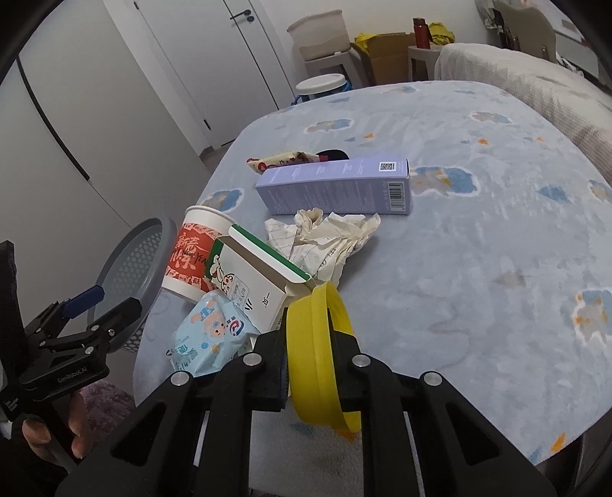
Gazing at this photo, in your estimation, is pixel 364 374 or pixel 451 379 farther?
pixel 451 379

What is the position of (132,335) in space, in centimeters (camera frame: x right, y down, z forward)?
(-24.8, 11.3, 25.4)

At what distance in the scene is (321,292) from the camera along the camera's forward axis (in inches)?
3.98

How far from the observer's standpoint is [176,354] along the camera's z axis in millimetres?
149

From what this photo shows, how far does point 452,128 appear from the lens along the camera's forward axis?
0.864 ft

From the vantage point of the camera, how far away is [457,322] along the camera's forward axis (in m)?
0.134

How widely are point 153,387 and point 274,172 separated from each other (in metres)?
0.265

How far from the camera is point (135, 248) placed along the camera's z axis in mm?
408

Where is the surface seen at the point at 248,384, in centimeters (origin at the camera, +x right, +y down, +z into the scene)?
(-1.9, 4.2, 6.7)

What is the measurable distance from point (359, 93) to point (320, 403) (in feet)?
1.922

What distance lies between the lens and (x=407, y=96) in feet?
1.222

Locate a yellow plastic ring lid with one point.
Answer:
[317, 355]

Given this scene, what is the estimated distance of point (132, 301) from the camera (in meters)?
0.146

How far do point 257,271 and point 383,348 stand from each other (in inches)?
3.87

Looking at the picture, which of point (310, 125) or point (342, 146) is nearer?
point (342, 146)

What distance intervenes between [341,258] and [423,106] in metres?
0.371

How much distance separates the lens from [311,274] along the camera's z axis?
0.546ft
